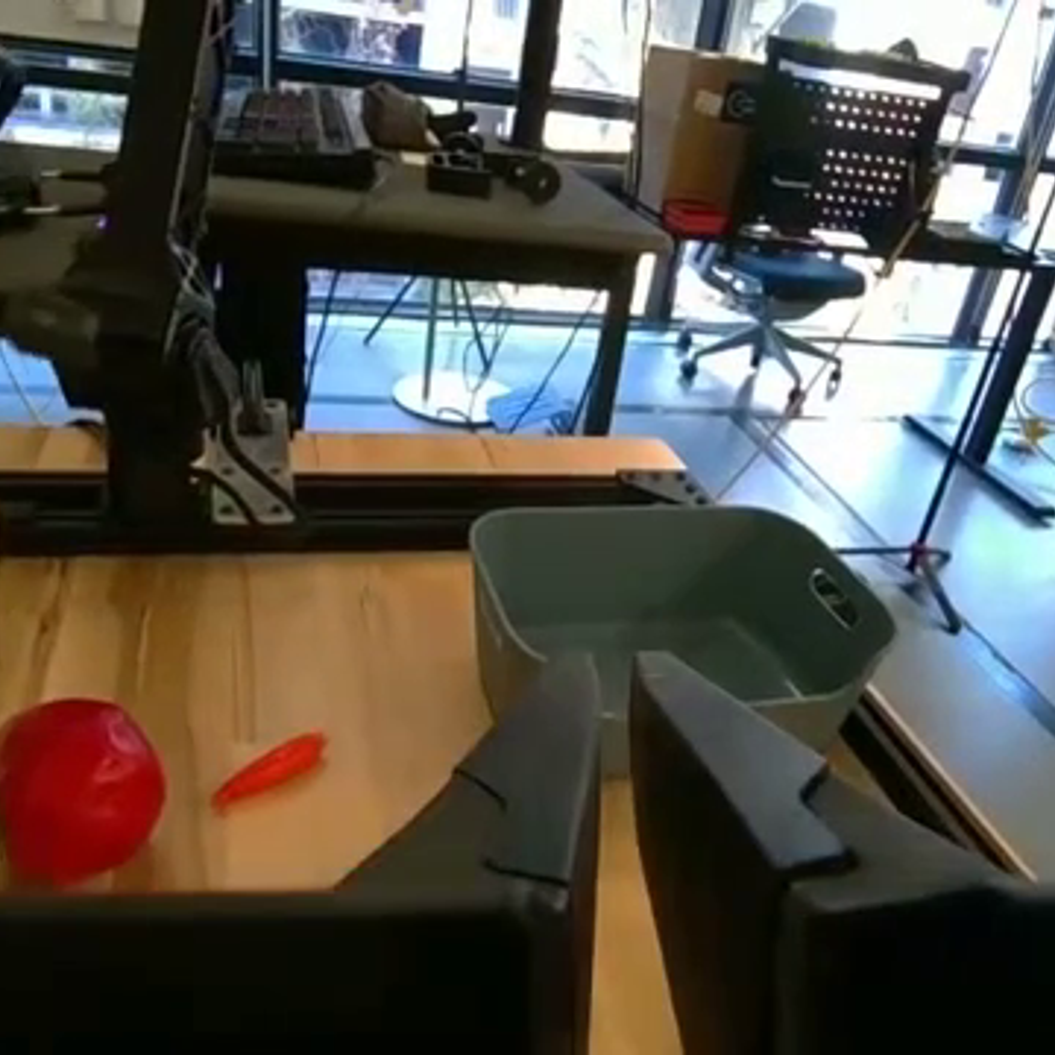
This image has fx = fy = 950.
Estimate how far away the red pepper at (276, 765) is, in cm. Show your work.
Physical span ≈ 5.4 cm
Endpoints: (211, 799), (324, 742)
Apparent span = √((324 - 211)² + (799 - 742)²) = 127 px
Depth = focal length · physical span / apparent span = 950 · 5.4 / 127 = 40.4 cm
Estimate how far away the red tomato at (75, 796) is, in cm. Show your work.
Physical span ≈ 6.7 cm
Endpoints: (34, 707), (109, 869)
Apparent span = √((109 - 34)² + (869 - 707)²) = 179 px
Depth = focal length · physical span / apparent span = 950 · 6.7 / 179 = 35.6 cm
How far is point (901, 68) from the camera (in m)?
2.119
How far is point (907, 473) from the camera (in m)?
3.218
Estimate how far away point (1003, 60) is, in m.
3.696
